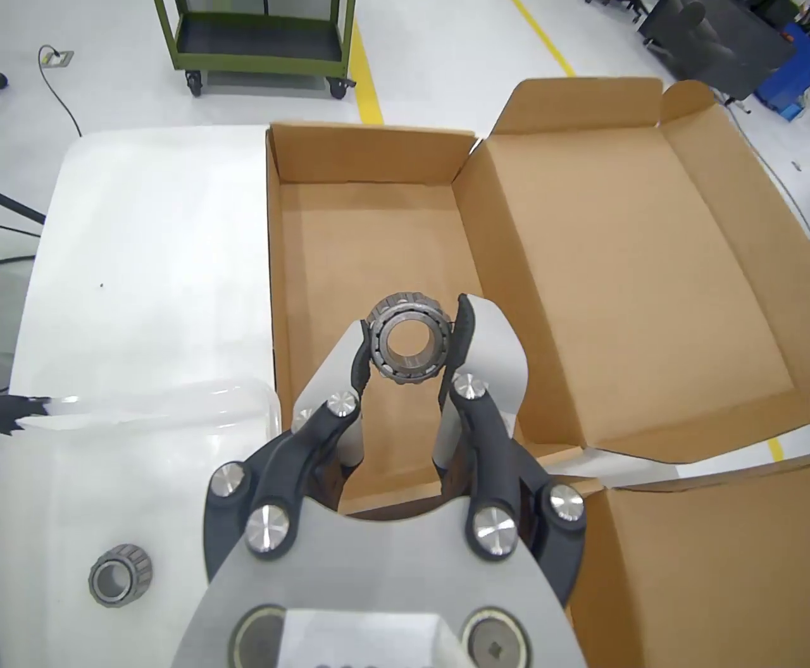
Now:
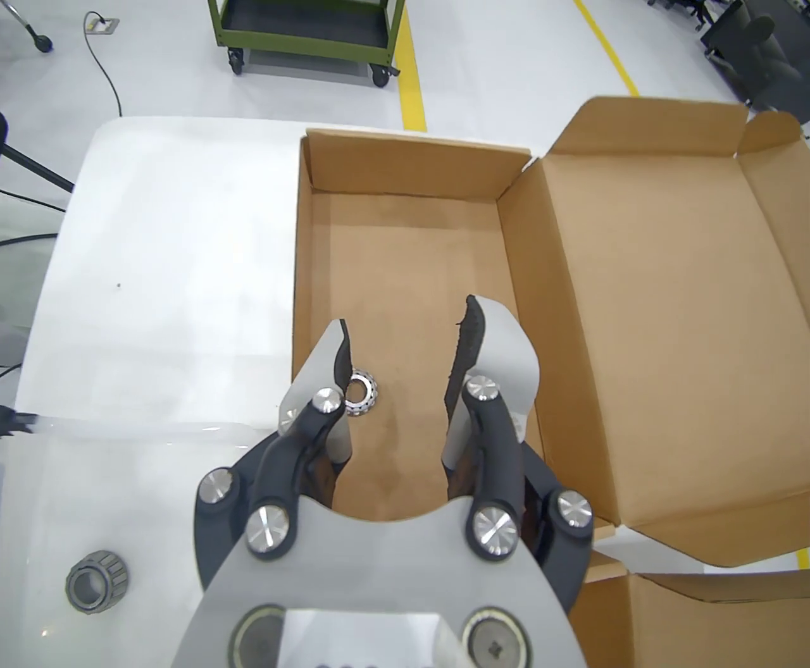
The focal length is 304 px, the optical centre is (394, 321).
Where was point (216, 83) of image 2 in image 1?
[176, 106]
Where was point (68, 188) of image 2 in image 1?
[40, 220]
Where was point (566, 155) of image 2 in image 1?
[507, 135]
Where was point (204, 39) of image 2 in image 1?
[161, 65]
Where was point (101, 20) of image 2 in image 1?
[55, 53]
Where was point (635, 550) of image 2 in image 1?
[605, 466]
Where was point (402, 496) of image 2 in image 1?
[391, 452]
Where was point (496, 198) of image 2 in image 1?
[451, 181]
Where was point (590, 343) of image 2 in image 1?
[543, 291]
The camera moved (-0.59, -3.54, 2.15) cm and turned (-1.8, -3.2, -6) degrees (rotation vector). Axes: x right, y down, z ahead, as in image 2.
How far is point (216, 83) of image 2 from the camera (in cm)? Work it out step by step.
Match in image 1: (176, 106)
Lens distortion: too large to triangulate
Depth by eye ≈ 112.4 cm
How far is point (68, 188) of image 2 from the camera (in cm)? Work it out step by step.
Match in image 1: (40, 220)
Lens distortion: too large to triangulate
Depth by eye ≈ 68.9 cm
